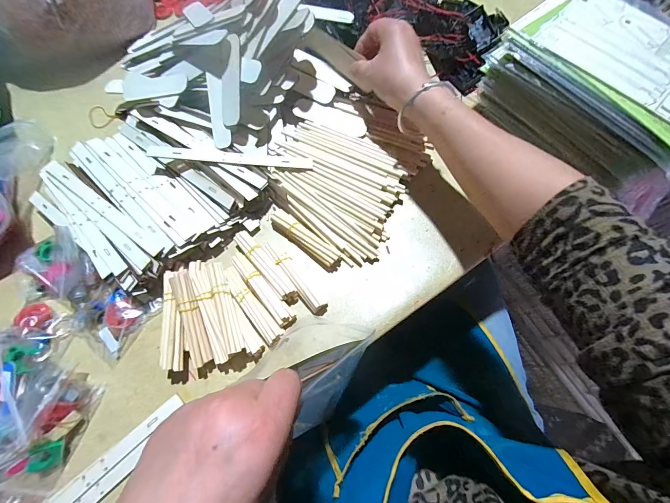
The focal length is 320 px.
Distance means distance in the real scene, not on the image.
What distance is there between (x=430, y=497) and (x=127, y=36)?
723mm

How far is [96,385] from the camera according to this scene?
353 millimetres

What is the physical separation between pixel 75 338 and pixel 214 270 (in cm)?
17.9

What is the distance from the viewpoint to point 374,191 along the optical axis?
402 millimetres

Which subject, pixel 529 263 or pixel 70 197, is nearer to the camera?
pixel 529 263

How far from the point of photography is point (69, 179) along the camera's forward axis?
1.270 feet

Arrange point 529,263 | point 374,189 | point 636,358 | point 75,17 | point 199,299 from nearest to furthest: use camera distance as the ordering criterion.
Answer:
point 636,358
point 529,263
point 199,299
point 374,189
point 75,17

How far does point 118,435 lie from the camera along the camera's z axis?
1.107ft

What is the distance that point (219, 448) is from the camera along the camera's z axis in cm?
17.9

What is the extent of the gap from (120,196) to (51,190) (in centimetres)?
10.0

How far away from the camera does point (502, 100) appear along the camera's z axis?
1.378 feet

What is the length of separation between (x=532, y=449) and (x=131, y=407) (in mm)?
397

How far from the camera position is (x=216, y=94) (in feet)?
1.327

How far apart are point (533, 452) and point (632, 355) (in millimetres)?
137

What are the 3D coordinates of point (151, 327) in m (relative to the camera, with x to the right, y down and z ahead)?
(-0.215, 0.088, 0.375)

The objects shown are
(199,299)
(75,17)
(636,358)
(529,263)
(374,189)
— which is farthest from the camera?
(75,17)

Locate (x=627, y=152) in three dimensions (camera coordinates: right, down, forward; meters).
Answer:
(0.311, -0.105, 0.341)

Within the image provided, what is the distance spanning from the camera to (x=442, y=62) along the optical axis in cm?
48.7

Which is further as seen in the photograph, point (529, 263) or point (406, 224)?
point (406, 224)

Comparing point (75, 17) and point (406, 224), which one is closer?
point (406, 224)

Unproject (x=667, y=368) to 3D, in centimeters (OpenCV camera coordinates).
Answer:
(19.1, 6.7, 18.5)

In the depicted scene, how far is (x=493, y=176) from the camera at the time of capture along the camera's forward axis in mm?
299

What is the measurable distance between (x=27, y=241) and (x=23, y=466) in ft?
0.845
